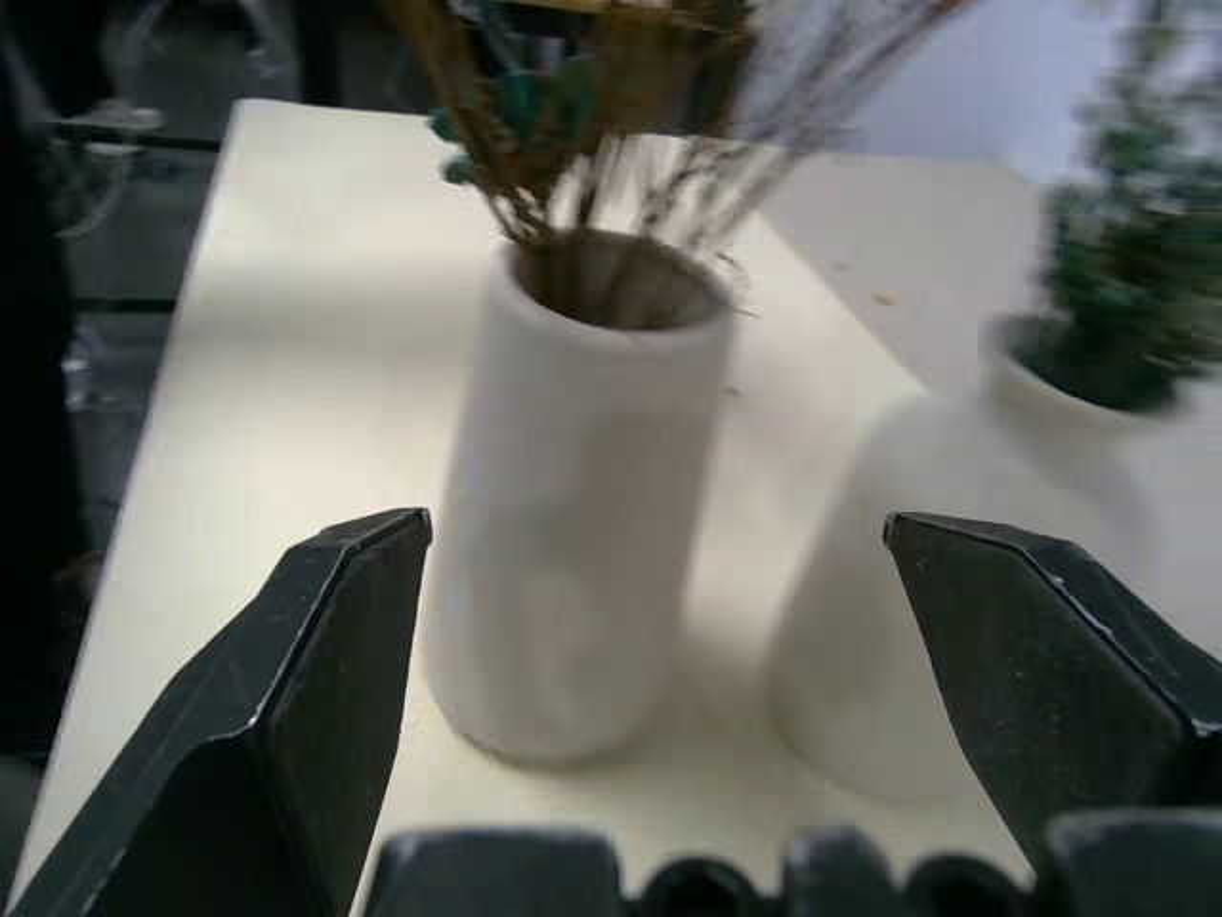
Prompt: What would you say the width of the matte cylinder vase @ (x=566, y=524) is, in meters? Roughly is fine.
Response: 0.06m.

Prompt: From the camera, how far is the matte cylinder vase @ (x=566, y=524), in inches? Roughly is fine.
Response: 7in.

